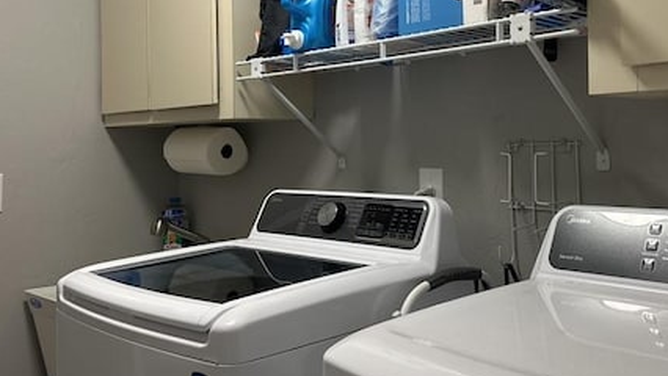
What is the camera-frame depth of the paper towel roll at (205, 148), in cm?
224.8
